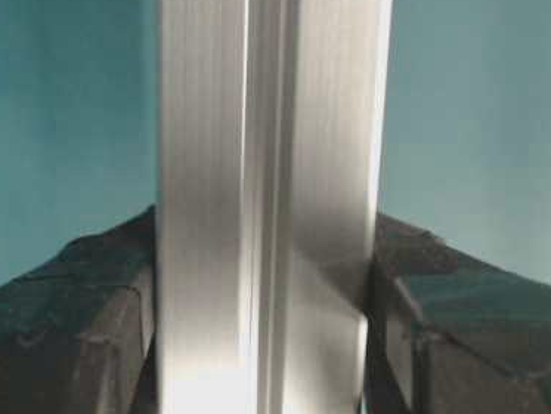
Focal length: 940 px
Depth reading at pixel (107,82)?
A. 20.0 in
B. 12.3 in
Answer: B. 12.3 in
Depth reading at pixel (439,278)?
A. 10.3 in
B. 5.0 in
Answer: B. 5.0 in
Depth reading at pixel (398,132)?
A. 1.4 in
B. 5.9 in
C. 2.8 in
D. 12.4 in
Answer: D. 12.4 in
